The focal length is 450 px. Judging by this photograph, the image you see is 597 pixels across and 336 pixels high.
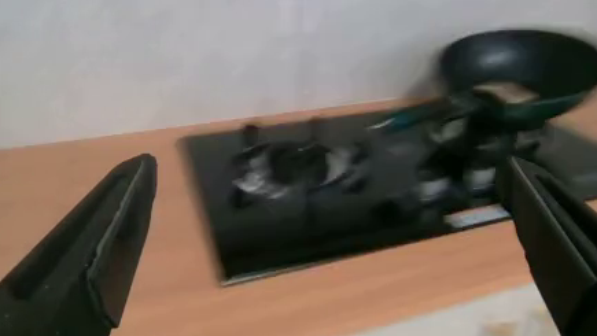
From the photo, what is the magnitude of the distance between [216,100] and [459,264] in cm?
56.7

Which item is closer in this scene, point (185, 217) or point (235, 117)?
point (185, 217)

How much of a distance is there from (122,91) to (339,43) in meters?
0.426

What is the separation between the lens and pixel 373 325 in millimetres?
428

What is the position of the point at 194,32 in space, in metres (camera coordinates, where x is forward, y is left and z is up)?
(0.803, 0.186, 0.242)

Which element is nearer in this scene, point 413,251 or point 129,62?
point 413,251

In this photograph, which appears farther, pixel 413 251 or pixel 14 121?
pixel 14 121

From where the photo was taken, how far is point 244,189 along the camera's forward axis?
23.93 inches

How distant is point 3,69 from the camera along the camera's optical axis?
2.408 ft

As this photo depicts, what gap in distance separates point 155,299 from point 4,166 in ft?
1.353

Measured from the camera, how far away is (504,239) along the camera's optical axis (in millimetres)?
520

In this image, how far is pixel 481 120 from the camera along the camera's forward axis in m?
0.643

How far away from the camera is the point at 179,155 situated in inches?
27.54

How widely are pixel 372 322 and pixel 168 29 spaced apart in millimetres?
609

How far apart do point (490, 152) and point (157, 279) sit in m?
0.467

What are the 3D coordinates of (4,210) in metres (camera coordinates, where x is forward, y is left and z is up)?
(0.574, 0.380, -0.055)

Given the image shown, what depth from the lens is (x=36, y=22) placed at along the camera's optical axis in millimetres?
716

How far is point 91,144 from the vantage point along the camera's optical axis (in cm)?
74.2

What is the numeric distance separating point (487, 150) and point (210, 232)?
39.5cm

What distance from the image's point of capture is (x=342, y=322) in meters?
0.421

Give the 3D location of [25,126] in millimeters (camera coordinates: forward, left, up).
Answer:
(785, 480, 72)
